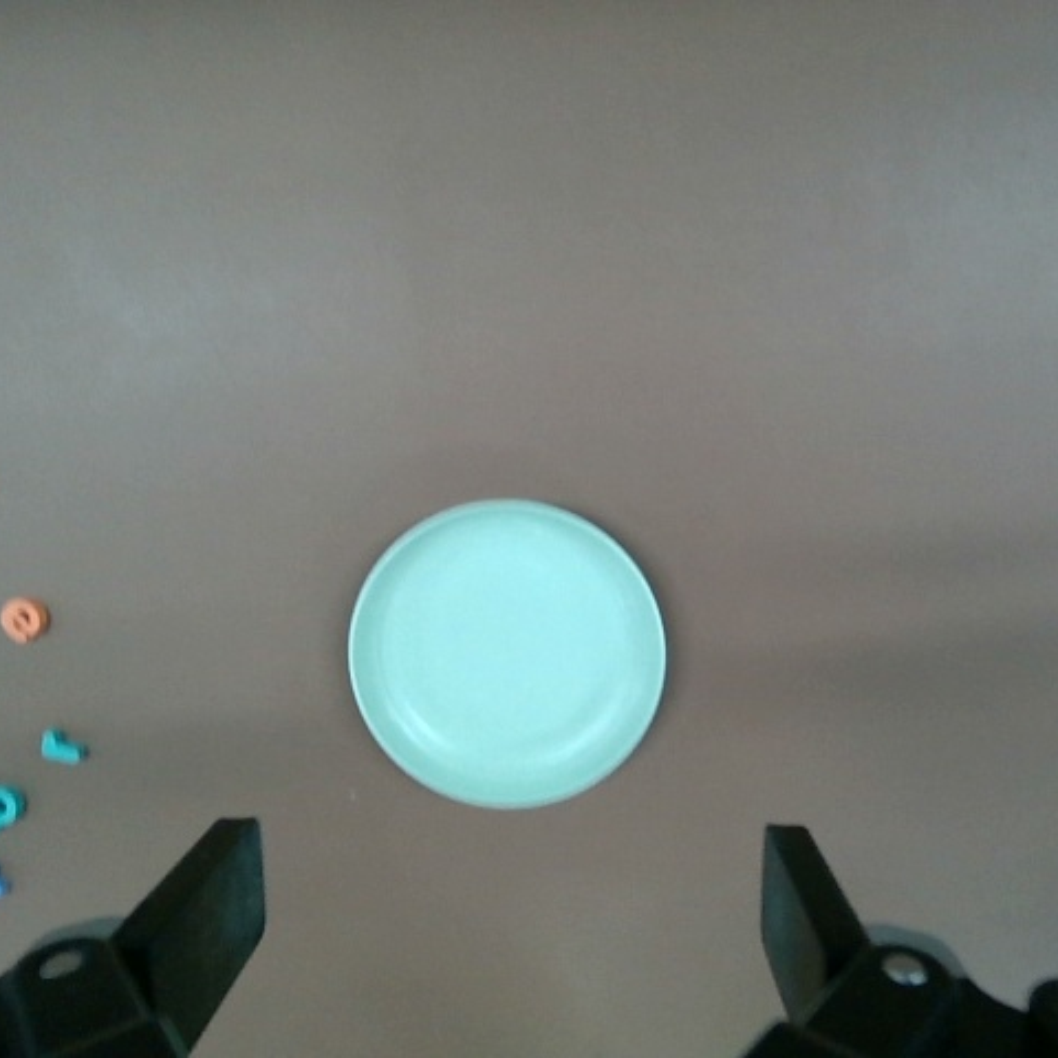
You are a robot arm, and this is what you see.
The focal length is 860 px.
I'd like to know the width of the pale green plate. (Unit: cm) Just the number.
19.8

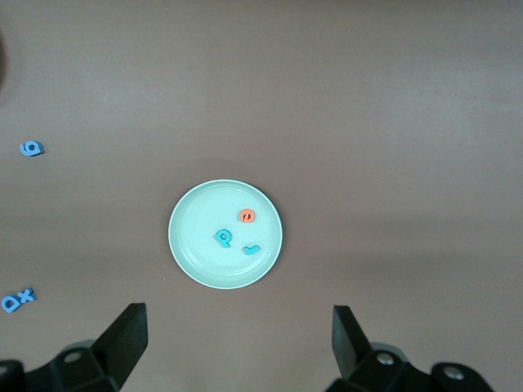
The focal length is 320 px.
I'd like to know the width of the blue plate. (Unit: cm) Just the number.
19.9

